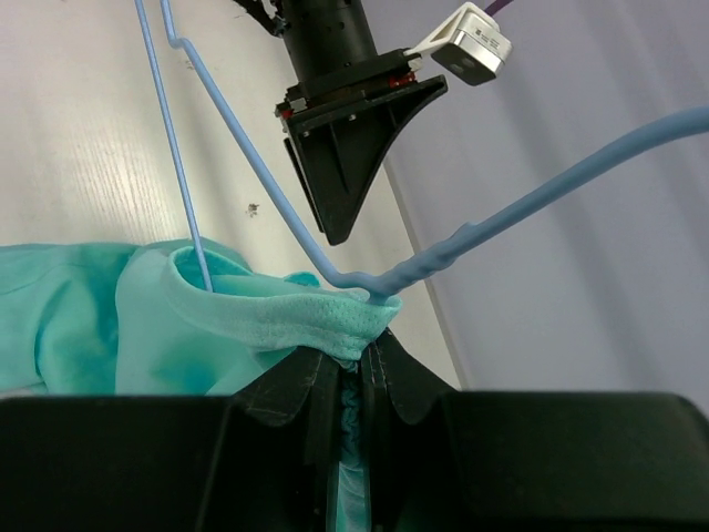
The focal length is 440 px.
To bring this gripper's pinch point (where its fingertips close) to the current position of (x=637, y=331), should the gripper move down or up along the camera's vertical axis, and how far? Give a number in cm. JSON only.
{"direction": "down", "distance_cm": 6.0}

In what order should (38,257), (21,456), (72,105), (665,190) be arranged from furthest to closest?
(665,190) > (72,105) > (38,257) > (21,456)

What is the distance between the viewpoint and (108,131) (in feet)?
1.489

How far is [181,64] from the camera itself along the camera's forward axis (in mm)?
534

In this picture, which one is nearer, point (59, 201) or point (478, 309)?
point (59, 201)

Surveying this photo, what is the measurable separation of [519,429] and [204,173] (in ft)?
1.723

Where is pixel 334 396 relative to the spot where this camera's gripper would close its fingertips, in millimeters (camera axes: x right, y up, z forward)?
(-3, -6, -60)

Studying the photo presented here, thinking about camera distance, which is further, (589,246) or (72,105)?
(589,246)

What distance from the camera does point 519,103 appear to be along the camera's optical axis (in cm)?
58.0

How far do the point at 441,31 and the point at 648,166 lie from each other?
33.7cm

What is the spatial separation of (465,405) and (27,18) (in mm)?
587

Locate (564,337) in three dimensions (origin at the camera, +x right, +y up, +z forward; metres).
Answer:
(0.287, -0.098, 0.582)

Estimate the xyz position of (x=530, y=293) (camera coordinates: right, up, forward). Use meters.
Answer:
(0.251, -0.040, 0.608)

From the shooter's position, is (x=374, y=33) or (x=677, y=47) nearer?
(x=677, y=47)

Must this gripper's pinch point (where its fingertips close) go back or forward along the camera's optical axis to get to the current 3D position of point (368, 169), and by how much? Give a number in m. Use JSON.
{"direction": "forward", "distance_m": 0.133}

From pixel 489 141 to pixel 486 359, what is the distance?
0.327 m

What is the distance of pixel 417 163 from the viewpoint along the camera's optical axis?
71.5 cm

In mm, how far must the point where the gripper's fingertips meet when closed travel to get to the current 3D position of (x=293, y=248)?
415

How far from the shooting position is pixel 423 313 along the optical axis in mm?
670

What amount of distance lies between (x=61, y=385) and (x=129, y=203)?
189 millimetres

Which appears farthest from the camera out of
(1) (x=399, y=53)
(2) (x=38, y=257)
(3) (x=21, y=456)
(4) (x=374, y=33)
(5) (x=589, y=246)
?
(4) (x=374, y=33)

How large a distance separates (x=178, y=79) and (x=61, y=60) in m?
0.122

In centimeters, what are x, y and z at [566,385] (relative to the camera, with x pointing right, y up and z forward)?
(29.4, -16.4, 58.9)

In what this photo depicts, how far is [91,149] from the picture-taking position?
438mm

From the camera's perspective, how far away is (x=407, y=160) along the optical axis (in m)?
0.729

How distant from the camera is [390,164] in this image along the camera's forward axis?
74.3 cm

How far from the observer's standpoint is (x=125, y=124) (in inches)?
18.42
